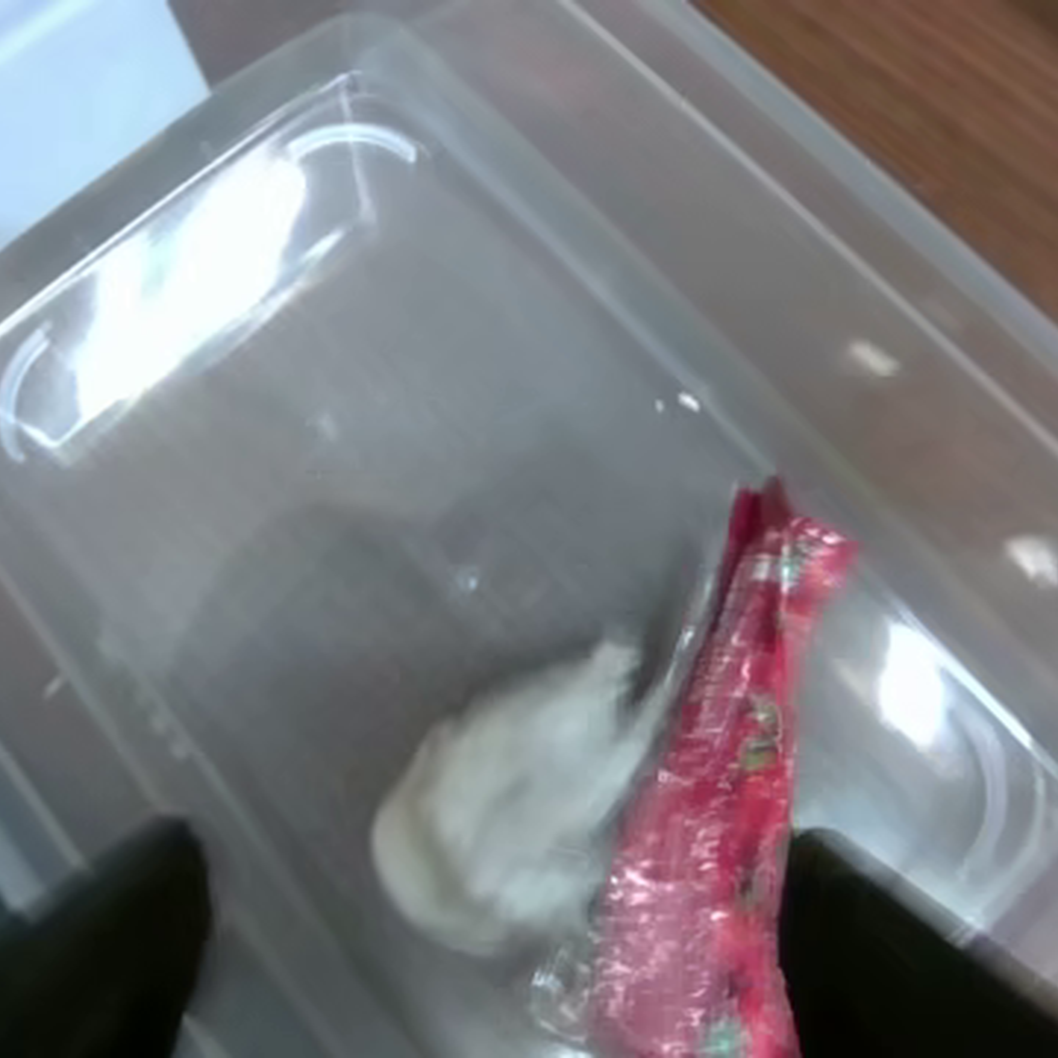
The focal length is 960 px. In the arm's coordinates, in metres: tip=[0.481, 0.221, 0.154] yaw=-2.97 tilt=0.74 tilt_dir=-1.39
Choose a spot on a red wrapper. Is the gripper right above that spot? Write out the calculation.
Red wrapper: at (686, 988)
Spot straight below the gripper: (495, 839)
Offset right in the picture ~ 0.038 m
Offset up in the picture ~ -0.028 m
Picture right, in the arm's axes = (cos(yaw), sin(yaw)) = (cos(-2.97), sin(-2.97)) = (-0.985, -0.171)
Picture up, in the arm's axes = (-sin(yaw), cos(yaw)) = (0.171, -0.985)
Move = offset right * picture right + offset up * picture up = 0.038 * (-0.985, -0.171) + (-0.028) * (0.171, -0.985) = (-0.042, 0.021) m
Goal = tip + move = (0.481, 0.221) + (-0.042, 0.021) = (0.439, 0.242) m
Distance to move = sqrt((-0.042)**2 + 0.021**2) = 0.047 m
Lined up (within 0.02 m)? 0.047 >= 0.02, so no
